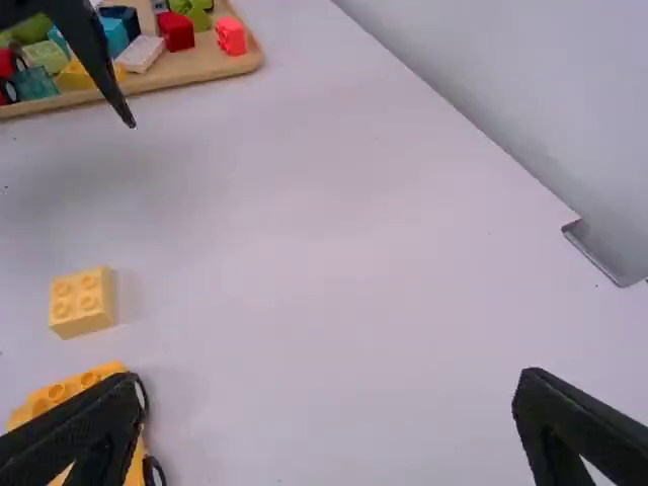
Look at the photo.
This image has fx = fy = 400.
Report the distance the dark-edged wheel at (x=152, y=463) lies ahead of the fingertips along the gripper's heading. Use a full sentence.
Only counting the approach direction, the dark-edged wheel at (x=152, y=463) is forward of the fingertip plane by 6 cm.
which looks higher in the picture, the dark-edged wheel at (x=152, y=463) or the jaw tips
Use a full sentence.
In the picture, the jaw tips appear higher than the dark-edged wheel at (x=152, y=463).
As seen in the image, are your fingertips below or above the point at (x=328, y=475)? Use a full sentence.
In the image, the fingertips are above the point at (x=328, y=475).
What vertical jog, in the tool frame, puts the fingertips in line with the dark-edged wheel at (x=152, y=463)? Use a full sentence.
According to the wrist camera, the dark-edged wheel at (x=152, y=463) sits relative to the claw's center line at 11 cm down.
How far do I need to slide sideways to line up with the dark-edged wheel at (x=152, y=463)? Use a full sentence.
In the left-right direction, the dark-edged wheel at (x=152, y=463) is displaced from the claw by 9 cm to the left.
